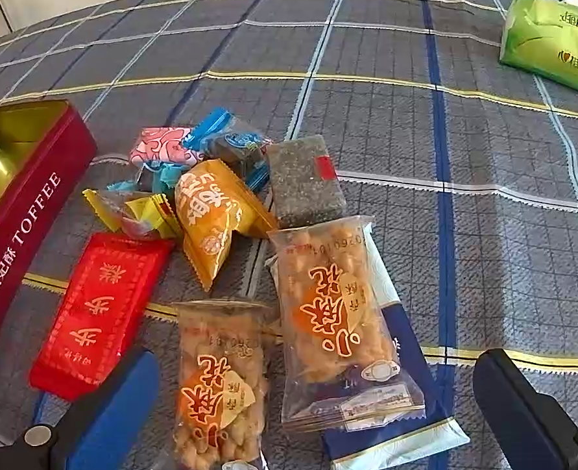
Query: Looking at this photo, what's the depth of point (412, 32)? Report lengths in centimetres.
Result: 35.3 centimetres
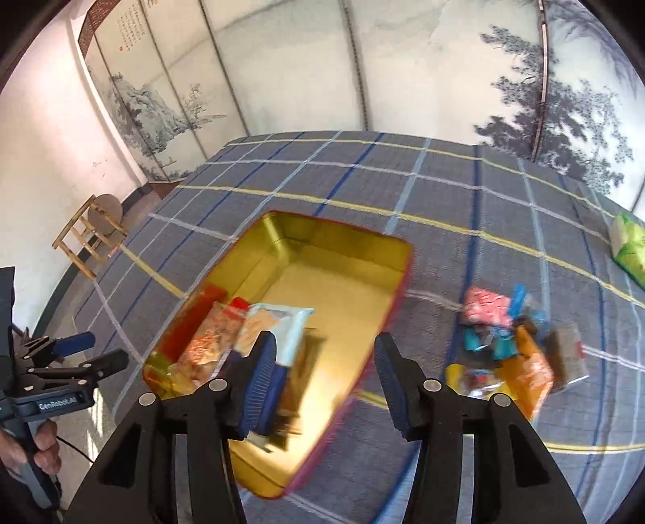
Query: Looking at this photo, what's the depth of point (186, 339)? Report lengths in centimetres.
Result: 22.2 centimetres
